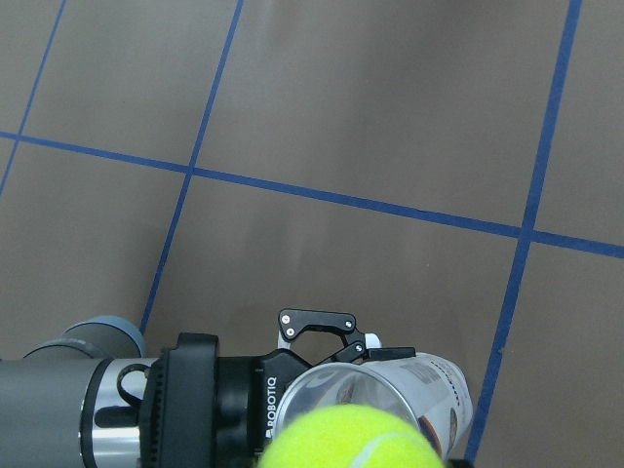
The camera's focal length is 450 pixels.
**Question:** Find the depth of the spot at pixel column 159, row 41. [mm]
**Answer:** 654 mm.

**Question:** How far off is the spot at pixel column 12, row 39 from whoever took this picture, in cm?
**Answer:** 84.4 cm.

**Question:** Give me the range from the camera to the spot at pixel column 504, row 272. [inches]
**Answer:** 15.5 in.

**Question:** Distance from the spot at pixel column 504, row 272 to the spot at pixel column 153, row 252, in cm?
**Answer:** 42.0 cm.

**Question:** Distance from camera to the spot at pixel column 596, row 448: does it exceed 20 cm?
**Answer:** Yes.

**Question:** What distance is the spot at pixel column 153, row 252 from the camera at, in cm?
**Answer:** 58.4 cm.

